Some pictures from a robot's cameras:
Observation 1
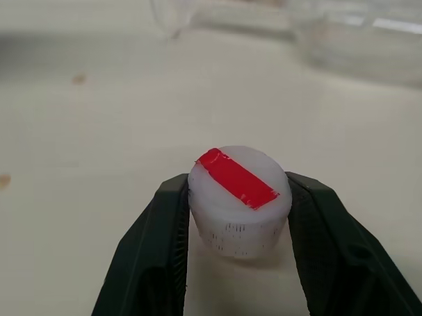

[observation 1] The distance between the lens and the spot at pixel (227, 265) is 0.086m.
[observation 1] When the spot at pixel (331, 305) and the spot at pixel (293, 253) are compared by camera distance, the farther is the spot at pixel (293, 253).
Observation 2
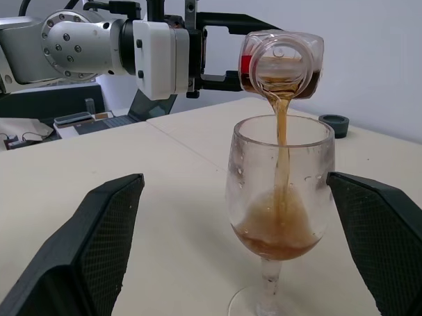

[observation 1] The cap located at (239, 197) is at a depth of 0.081m.
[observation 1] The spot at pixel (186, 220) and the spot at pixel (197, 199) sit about 0.008m from each other.
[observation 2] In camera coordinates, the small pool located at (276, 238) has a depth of 0.166m.
